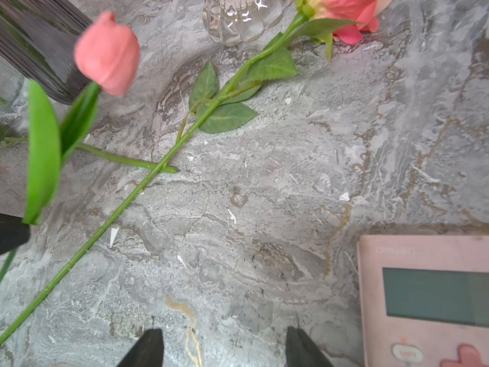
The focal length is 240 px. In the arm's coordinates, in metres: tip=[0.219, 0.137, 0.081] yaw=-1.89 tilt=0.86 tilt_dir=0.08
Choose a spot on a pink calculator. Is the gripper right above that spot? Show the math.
Pink calculator: at (464, 326)
Going straight down, the gripper lands at: (272, 319)
Offset right in the image ≈ 0.097 m
Offset up in the image ≈ 0.004 m
Image right, in the arm's axes = (cos(yaw), sin(yaw)) = (cos(-1.89), sin(-1.89)) = (-0.314, -0.949)
Image up, in the arm's axes = (-sin(yaw), cos(yaw)) = (0.949, -0.314)
Move = offset right × image right + offset up × image up = 0.097 × (-0.314, -0.949) + 0.004 × (0.949, -0.314) = (-0.027, -0.093) m
New position = tip + move = (0.219, 0.137) + (-0.027, -0.093) = (0.192, 0.044) m
Length of the move = √((-0.027)² + (-0.093)²) = 0.097 m
Lined up (within 0.02 m)? 0.097 ≥ 0.02, so no
